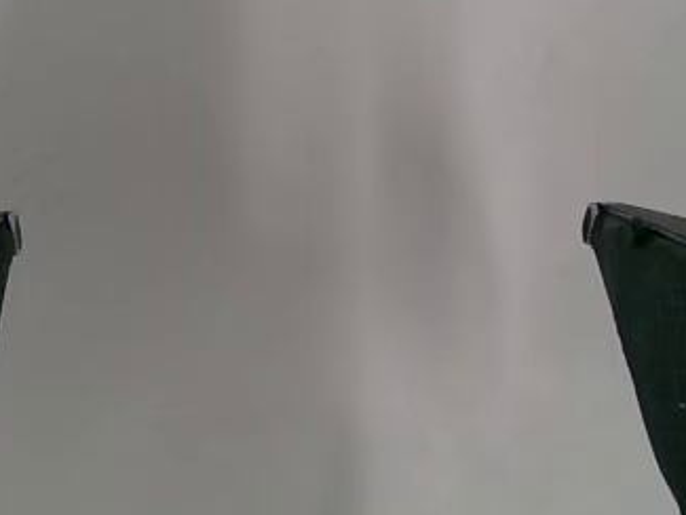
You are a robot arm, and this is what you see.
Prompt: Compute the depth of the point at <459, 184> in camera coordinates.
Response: About 0.17 metres

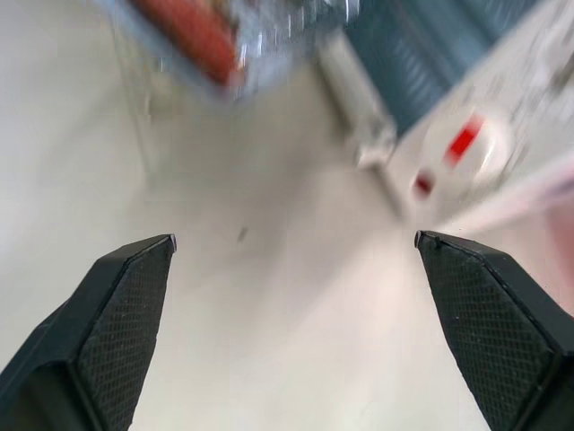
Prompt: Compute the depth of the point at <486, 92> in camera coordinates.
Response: About 0.18 metres

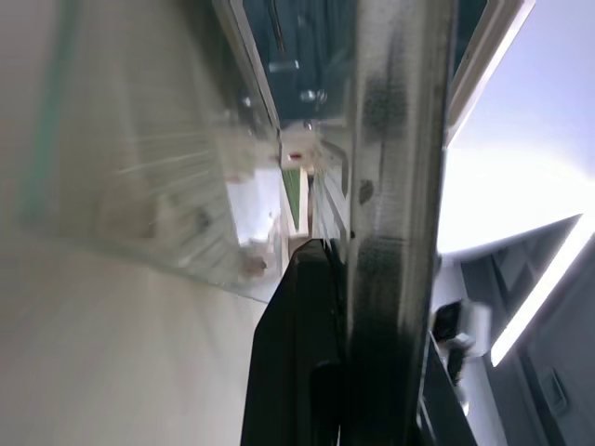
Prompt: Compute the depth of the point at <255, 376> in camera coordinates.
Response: About 0.06 metres

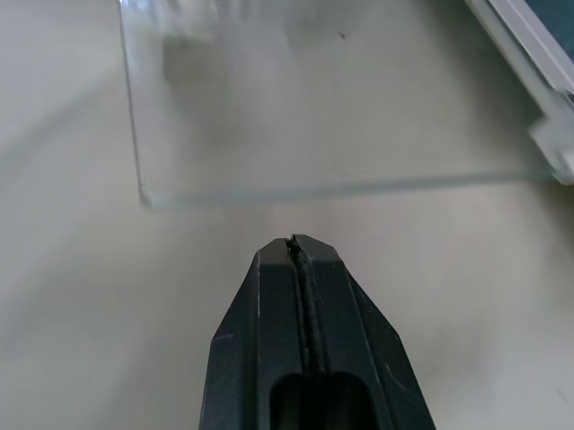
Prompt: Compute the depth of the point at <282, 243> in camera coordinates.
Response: About 0.09 metres

